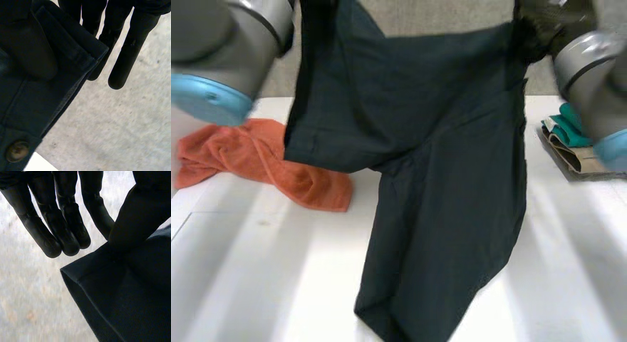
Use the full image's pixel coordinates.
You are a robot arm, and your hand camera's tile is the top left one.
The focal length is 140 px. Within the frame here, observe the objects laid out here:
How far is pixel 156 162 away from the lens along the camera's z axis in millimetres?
539

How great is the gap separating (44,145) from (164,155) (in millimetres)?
465

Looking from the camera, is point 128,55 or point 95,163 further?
point 95,163

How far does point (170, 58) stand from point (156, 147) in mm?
337

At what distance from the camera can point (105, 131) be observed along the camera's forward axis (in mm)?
565

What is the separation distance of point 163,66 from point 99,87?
0.253m

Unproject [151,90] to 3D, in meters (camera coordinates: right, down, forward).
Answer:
(0.249, 0.020, 0.556)

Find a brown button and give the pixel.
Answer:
(17,151)

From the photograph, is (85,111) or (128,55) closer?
(128,55)

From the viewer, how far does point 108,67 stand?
0.580 meters

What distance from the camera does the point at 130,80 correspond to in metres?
0.566

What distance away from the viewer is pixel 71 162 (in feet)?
1.877

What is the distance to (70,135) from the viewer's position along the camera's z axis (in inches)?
22.81

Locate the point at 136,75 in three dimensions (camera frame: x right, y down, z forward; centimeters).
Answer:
(19.8, -4.0, 56.5)

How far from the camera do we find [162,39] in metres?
0.568

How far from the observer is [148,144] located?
545 millimetres

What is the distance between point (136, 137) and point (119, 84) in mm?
487

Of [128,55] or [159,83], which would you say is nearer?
[128,55]
